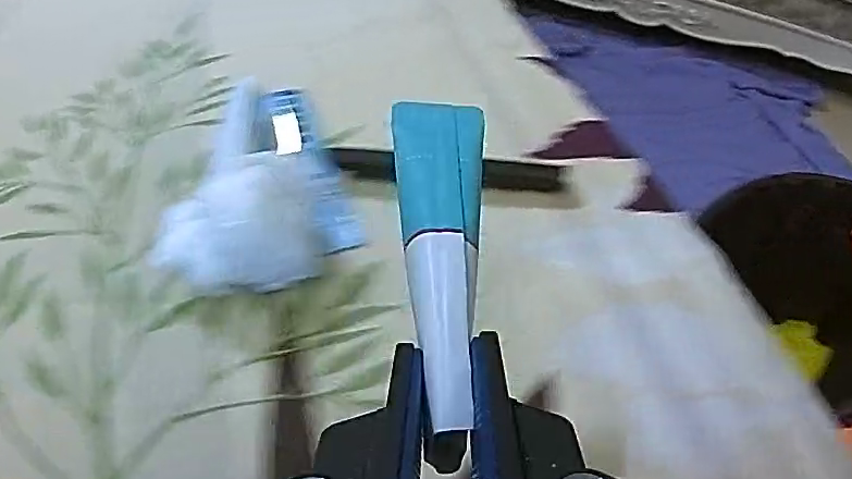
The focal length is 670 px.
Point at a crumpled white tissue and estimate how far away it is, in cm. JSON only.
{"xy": [241, 235], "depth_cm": 18.9}
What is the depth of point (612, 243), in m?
0.236
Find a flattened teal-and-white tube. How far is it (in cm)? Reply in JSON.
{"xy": [442, 252], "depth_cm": 13.2}
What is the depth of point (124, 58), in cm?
31.8
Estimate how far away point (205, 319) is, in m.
0.200
